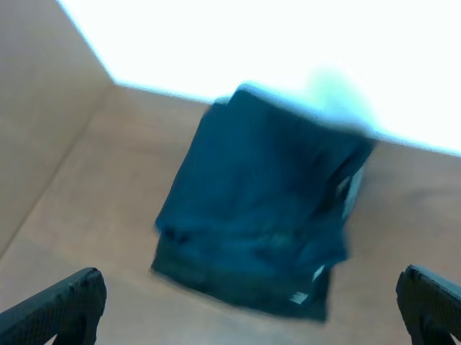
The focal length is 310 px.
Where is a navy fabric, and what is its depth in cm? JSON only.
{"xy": [251, 220], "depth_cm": 40.4}
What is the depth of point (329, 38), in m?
0.394
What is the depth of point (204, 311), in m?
0.444
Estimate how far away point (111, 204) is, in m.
0.535
